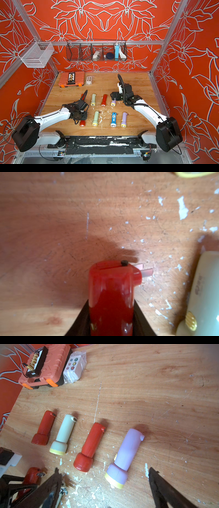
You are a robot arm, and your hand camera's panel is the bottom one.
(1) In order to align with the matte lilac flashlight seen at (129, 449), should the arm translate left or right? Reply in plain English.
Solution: Relative to the end effector, the matte lilac flashlight seen at (129, 449) falls on the right.
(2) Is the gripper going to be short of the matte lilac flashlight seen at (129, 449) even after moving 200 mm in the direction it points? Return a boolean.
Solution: False
